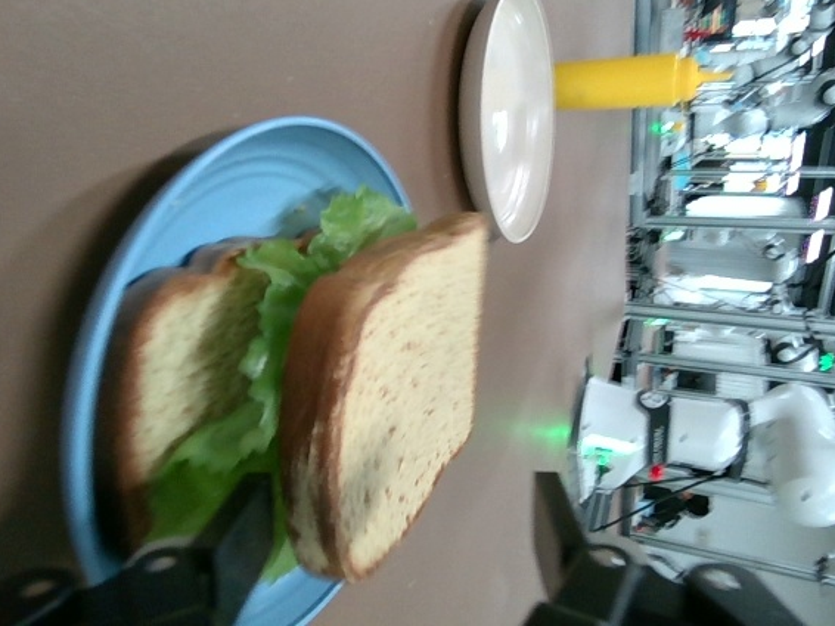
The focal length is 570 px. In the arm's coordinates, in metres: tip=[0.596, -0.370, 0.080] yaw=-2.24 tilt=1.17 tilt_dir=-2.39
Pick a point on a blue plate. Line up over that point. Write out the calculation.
Blue plate: at (263, 183)
Where the gripper would land: (357, 482)
Offset right in the picture ≈ 0.044 m (as if seen from straight overhead; perspective puts the point's pixel left of the landing spot)
Offset up in the picture ≈ 0.085 m
Picture right, in the arm's axes = (cos(yaw), sin(yaw)) = (cos(-2.24), sin(-2.24)) = (-0.620, -0.784)
Picture up, in the arm's axes = (-sin(yaw), cos(yaw)) = (0.784, -0.620)
Move = offset right × picture right + offset up × picture up = 0.044 × (-0.620, -0.784) + 0.085 × (0.784, -0.620) = (0.039, -0.087) m
New position = tip + move = (0.596, -0.370) + (0.039, -0.087) = (0.635, -0.457) m
Length of the move = √(0.039² + (-0.087)²) = 0.095 m
Lined up to begin with (within 0.02 m)? 0.095 ≥ 0.02, so no
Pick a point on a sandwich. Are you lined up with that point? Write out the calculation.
Sandwich: at (312, 360)
Where the gripper would land: (357, 482)
Offset right in the picture ≈ -0.005 m
Offset up in the picture ≈ 0.039 m
Picture right, in the arm's axes = (cos(yaw), sin(yaw)) = (cos(-2.24), sin(-2.24)) = (-0.620, -0.784)
Picture up, in the arm's axes = (-sin(yaw), cos(yaw)) = (0.784, -0.620)
Move = offset right × picture right + offset up × picture up = -0.005 × (-0.620, -0.784) + 0.039 × (0.784, -0.620) = (0.034, -0.020) m
New position = tip + move = (0.596, -0.370) + (0.034, -0.020) = (0.630, -0.390) m
Length of the move = √(0.034² + (-0.020)²) = 0.039 m
Lined up (within 0.02 m)? 0.039 ≥ 0.02, so no
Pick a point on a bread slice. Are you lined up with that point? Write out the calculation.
Bread slice: at (378, 400)
Where the gripper would land: (357, 482)
Offset right in the picture ≈ 0.017 m
Offset up in the picture ≈ 0.019 m
Picture right, in the arm's axes = (cos(yaw), sin(yaw)) = (cos(-2.24), sin(-2.24)) = (-0.620, -0.784)
Picture up, in the arm's axes = (-sin(yaw), cos(yaw)) = (0.784, -0.620)
Move = offset right × picture right + offset up × picture up = 0.017 × (-0.620, -0.784) + 0.019 × (0.784, -0.620) = (0.004, -0.025) m
New position = tip + move = (0.596, -0.370) + (0.004, -0.025) = (0.600, -0.395) m
Length of the move = √(0.004² + (-0.025)²) = 0.025 m
Lined up (within 0.02 m)? 0.025 ≥ 0.02, so no
